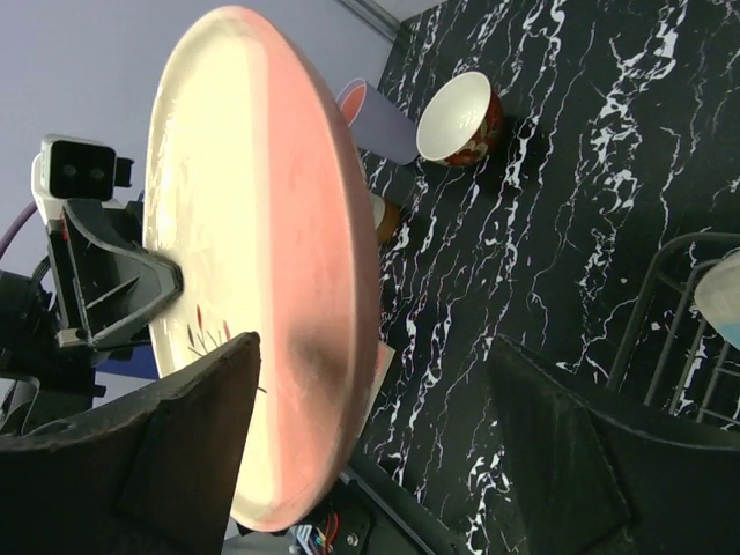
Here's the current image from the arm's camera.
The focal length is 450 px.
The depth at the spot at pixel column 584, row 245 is 435 mm.
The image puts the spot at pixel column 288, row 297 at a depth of 155 mm.
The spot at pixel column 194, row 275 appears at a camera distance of 230 mm.
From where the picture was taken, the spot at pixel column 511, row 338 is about 468 mm away.
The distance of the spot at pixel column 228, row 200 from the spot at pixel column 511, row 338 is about 354 mm.
